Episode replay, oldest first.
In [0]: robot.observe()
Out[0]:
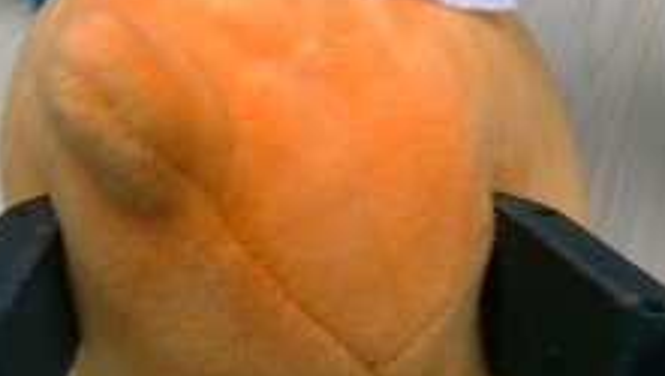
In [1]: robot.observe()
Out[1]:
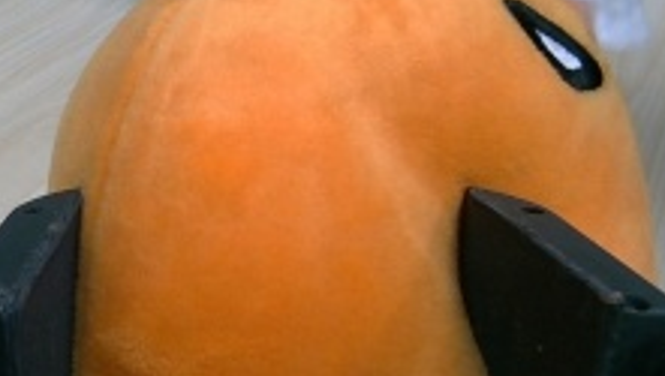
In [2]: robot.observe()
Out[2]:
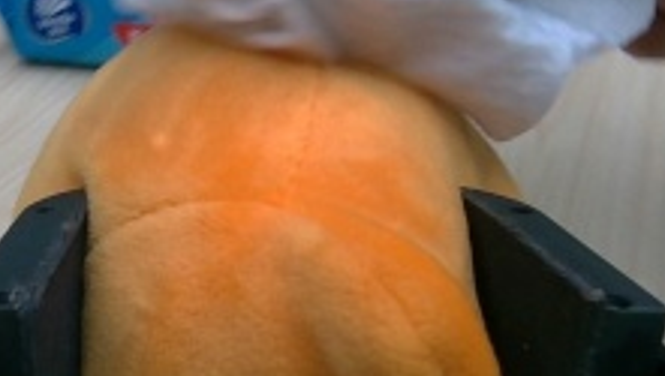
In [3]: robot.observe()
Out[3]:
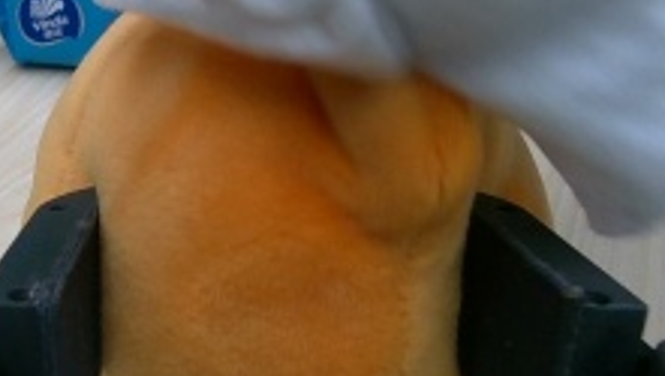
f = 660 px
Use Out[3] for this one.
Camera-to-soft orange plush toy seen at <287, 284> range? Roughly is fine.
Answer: Roughly 76 mm.
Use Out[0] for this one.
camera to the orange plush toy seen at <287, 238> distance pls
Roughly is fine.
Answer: Roughly 75 mm from the viewpoint.
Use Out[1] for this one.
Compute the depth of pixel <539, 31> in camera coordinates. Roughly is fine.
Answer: Its depth is about 102 mm.
